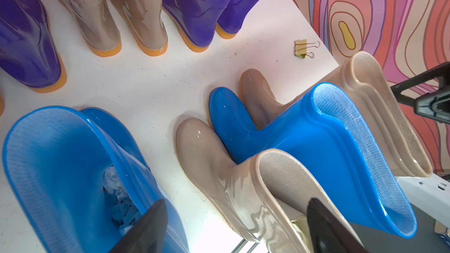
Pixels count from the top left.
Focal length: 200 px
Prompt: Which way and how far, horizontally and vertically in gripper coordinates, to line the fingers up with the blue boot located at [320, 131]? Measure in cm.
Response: It's 8.9 cm right and 3.4 cm down in the gripper's frame.

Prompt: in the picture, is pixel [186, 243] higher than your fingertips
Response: No.

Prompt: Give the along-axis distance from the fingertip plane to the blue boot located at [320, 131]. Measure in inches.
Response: Something like 4.3 in.

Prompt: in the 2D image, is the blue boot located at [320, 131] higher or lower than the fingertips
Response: The blue boot located at [320, 131] is higher in the 2D image.

